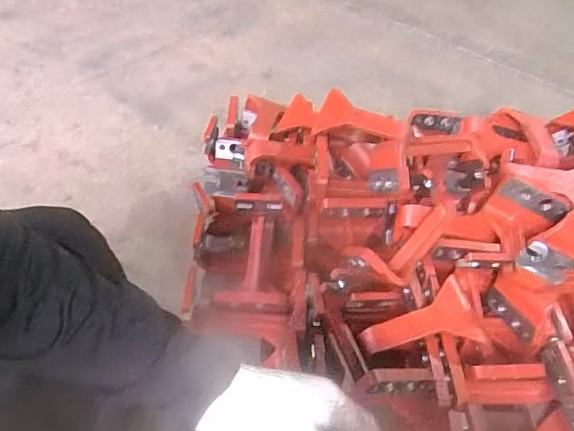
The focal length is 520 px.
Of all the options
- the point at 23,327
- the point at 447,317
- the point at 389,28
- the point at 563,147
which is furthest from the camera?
the point at 389,28

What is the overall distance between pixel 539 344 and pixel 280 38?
1238mm

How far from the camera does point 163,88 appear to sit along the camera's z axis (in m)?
1.372

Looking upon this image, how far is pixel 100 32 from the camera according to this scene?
1571 millimetres

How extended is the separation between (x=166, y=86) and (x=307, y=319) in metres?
0.910

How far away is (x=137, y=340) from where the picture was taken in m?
0.339

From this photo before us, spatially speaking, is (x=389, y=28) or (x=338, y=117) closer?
(x=338, y=117)

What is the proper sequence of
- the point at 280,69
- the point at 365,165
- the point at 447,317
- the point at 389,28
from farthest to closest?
the point at 389,28
the point at 280,69
the point at 365,165
the point at 447,317

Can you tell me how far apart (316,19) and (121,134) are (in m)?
0.833

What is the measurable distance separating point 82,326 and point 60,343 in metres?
0.018

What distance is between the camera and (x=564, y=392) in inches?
26.26

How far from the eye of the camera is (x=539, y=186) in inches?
31.39

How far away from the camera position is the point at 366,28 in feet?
5.571

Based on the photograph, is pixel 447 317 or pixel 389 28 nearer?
pixel 447 317

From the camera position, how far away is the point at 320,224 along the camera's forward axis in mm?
794

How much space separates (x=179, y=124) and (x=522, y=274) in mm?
874

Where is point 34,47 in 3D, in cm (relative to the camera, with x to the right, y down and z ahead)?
(-72.9, -48.5, 150.4)

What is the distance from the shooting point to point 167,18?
5.426 feet

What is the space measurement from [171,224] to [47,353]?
0.710 m

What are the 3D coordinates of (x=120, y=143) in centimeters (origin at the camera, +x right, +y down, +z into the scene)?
(-38.6, -16.6, 120.3)

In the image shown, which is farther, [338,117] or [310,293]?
[338,117]

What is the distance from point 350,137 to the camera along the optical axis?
909 millimetres

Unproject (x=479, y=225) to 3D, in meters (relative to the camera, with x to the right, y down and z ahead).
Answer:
(0.299, 0.016, 0.801)
